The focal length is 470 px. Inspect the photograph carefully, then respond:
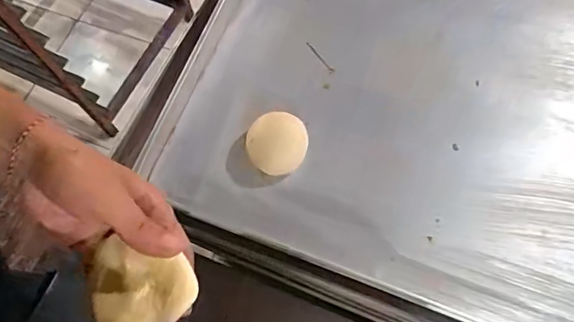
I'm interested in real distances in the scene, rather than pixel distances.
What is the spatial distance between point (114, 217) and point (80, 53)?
63.40 inches

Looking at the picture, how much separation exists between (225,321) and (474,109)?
0.314m

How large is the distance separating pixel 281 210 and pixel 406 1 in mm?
267

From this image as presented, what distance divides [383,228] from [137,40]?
4.720 ft

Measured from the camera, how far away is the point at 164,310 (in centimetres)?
30.5

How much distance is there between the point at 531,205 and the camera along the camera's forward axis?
423mm

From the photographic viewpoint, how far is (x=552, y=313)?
39.5 cm

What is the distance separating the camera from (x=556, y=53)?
0.469m

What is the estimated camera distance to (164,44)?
5.187ft

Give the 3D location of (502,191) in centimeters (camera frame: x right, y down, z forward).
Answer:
(19.4, 2.7, 42.7)

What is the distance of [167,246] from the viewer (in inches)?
11.56

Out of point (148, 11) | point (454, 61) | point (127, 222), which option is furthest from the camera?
point (148, 11)

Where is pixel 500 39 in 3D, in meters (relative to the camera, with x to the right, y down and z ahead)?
(0.219, -0.125, 0.481)

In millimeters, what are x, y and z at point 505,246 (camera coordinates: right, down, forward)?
(188, 73, 411)

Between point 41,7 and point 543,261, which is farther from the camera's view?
point 41,7

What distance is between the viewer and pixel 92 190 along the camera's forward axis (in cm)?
29.9

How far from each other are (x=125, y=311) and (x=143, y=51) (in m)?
1.462

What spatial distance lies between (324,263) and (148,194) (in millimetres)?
154

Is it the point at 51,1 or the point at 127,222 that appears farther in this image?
the point at 51,1

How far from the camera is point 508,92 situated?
0.460 meters

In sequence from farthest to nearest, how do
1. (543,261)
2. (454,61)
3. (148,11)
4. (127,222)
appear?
(148,11), (454,61), (543,261), (127,222)

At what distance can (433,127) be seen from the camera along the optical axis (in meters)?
0.448

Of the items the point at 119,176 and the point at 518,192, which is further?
the point at 518,192
